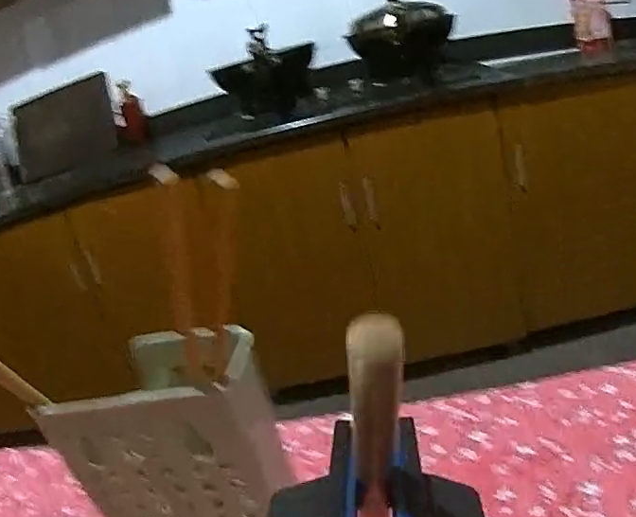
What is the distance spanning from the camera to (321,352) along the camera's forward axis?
1.58m

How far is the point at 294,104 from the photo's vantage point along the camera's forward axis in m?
1.57

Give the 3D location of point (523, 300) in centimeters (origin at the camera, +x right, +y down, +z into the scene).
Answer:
(55.3, 11.0, 149.8)

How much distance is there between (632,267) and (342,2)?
1218 mm

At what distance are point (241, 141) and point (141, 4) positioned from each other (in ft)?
2.79

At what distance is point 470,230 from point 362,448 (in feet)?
4.56

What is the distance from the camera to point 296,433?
0.46m

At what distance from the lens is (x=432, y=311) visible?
1523 mm

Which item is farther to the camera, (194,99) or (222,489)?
(194,99)

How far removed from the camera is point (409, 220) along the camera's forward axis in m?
1.43

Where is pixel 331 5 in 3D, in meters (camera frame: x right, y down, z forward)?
(0.031, -0.831, 1.783)

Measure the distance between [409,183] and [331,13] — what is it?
0.76 meters

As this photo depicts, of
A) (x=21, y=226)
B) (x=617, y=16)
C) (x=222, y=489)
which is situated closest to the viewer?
(x=222, y=489)

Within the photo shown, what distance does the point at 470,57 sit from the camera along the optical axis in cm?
179.8

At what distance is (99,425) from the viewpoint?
0.29 m

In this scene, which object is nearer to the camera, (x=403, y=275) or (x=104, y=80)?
(x=403, y=275)

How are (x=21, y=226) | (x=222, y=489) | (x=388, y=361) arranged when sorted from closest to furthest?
(x=388, y=361) < (x=222, y=489) < (x=21, y=226)

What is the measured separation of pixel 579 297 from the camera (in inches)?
58.28

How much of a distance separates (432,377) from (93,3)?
1.69 m

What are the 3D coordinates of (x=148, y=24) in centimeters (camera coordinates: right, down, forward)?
(-59.4, -80.5, 183.1)

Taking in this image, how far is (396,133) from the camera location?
1360mm

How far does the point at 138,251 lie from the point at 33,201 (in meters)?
0.36
